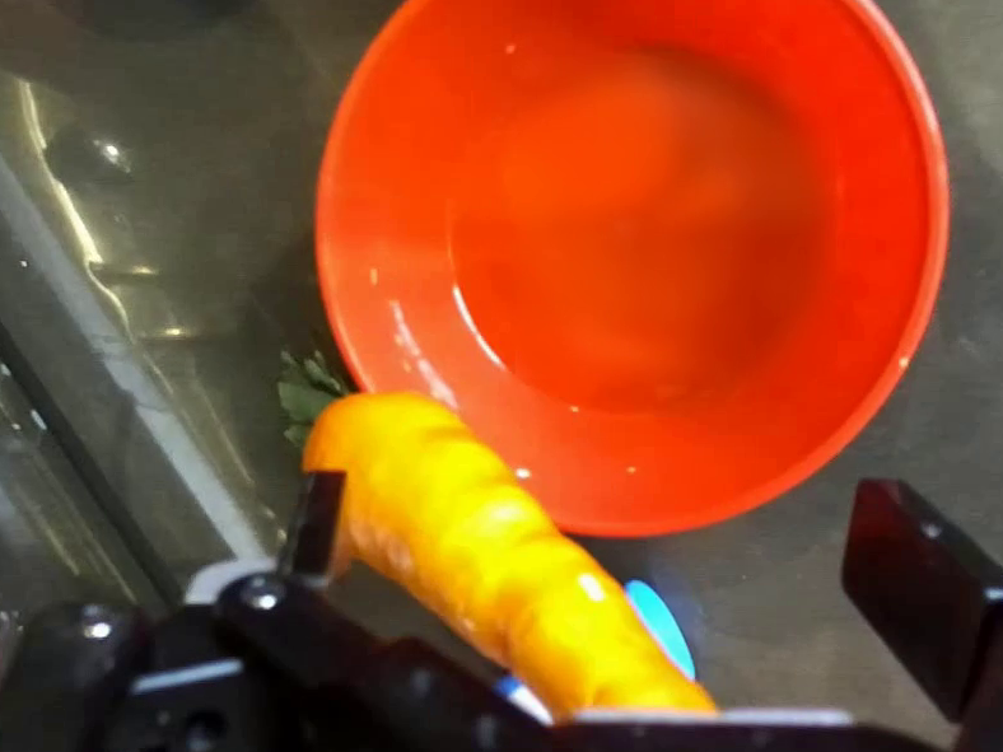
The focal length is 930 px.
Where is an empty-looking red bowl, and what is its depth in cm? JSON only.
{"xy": [637, 197], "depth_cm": 24.6}
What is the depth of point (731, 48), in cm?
22.4
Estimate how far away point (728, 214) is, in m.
0.238
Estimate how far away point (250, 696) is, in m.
0.112
